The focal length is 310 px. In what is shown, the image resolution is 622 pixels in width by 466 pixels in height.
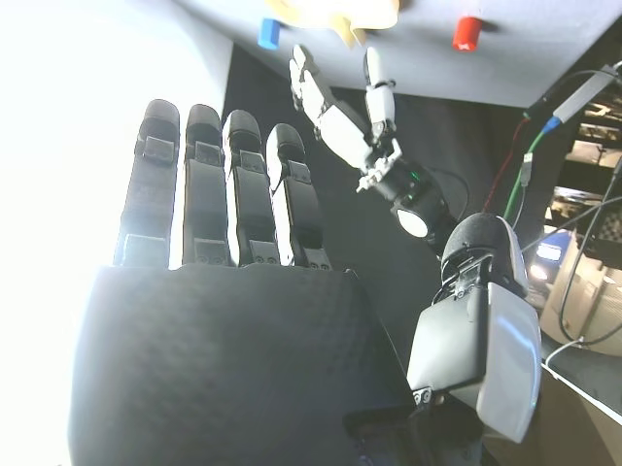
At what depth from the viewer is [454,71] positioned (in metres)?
0.551

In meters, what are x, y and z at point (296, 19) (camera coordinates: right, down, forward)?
(-0.023, -0.337, 0.440)

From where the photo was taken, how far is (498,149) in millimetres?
746

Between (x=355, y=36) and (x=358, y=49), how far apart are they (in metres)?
0.072

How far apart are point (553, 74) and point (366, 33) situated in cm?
31.9

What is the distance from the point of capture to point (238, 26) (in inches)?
19.37

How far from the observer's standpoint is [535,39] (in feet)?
1.316

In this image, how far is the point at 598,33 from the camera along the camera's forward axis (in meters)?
0.358

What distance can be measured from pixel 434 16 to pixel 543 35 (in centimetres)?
14.8

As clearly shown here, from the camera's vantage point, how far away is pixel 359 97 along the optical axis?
2.406 ft

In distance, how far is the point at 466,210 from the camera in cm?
74.5

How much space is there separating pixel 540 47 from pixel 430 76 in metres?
0.210

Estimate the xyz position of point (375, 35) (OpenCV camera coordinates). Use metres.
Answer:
(0.100, -0.341, 0.479)

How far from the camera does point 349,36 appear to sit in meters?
0.453

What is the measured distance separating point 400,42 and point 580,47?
248 millimetres

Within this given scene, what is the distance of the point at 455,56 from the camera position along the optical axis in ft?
1.629

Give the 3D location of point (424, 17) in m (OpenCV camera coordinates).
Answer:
(0.152, -0.316, 0.405)
